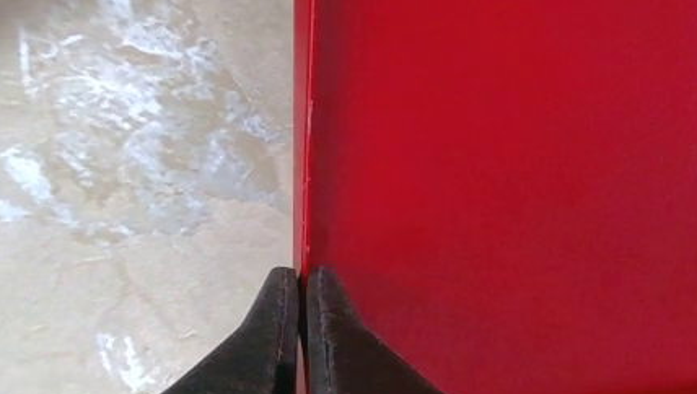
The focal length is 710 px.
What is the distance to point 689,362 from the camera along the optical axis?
0.632 feet

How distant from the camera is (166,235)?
0.235m

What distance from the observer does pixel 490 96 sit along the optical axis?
6.72 inches

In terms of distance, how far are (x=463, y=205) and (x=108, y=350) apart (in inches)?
5.47

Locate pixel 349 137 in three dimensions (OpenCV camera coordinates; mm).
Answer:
(0, -13, 160)

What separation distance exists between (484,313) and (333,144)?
2.23 inches

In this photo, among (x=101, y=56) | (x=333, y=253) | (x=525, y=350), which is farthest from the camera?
(x=101, y=56)

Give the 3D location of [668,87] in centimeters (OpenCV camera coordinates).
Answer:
(8.2, -2.8, 18.6)

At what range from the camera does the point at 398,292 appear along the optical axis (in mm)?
166

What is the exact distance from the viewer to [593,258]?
0.592 ft

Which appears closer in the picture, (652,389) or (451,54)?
(451,54)

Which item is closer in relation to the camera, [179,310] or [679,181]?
[679,181]

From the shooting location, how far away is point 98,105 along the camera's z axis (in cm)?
22.8

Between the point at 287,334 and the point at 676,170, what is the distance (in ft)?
0.421

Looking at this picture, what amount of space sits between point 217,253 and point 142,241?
25 millimetres

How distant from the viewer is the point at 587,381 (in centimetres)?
18.6

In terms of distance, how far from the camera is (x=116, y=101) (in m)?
0.228

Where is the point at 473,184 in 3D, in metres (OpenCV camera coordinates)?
(0.029, -0.003, 0.170)

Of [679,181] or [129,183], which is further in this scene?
[129,183]

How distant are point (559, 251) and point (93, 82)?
0.500ft

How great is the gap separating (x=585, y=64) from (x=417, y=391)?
11.9cm

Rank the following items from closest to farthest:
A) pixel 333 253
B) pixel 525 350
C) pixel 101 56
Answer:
pixel 333 253 < pixel 525 350 < pixel 101 56

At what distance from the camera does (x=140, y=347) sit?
0.784ft
